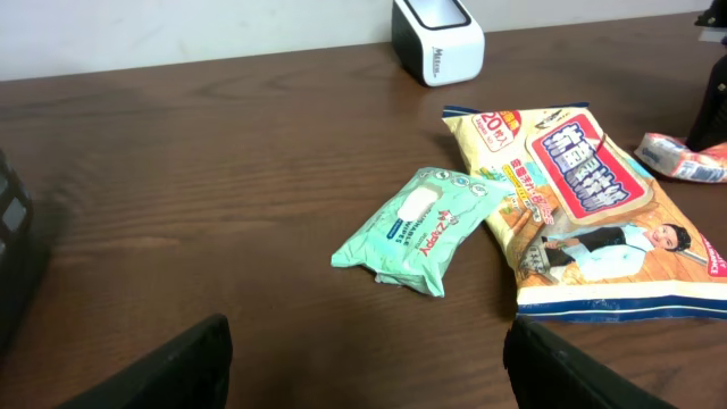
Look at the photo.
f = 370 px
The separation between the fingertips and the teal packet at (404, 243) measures 15 cm.
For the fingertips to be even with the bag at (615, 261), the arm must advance 10 cm.
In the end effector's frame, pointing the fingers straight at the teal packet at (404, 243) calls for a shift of 3 cm right and 6 cm down.
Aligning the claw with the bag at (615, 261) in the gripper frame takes 14 cm right and 5 cm down.
